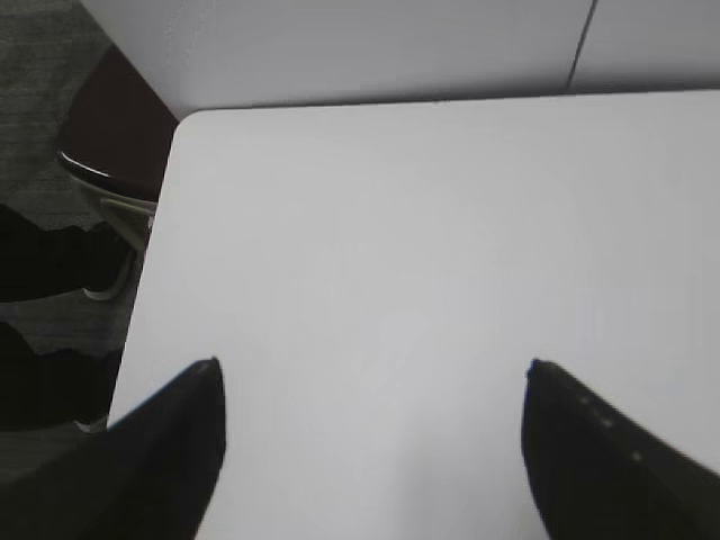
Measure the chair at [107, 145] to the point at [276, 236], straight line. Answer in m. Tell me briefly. The real-world distance between the chair at [107, 145] and the point at [276, 236] is approximately 0.37 meters.
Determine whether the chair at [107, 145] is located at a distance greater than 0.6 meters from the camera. Yes
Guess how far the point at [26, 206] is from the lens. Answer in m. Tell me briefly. The distance between the lens and the point at [26, 206] is 1.35 meters.
